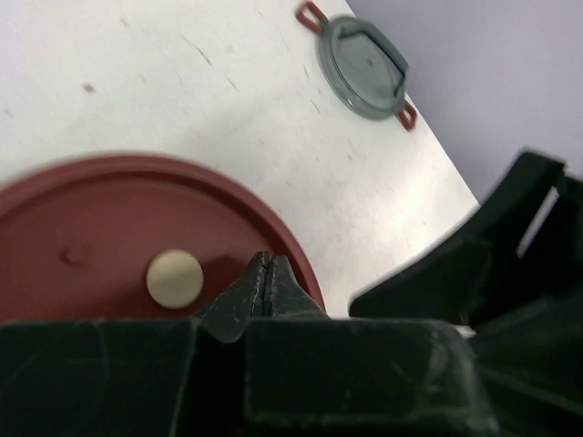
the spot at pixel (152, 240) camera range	13.2cm
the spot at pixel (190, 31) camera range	33.0cm
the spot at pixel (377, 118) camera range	45.5cm
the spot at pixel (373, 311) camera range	18.1cm
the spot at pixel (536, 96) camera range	48.5cm
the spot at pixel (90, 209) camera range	12.3cm
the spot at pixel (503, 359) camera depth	12.3cm
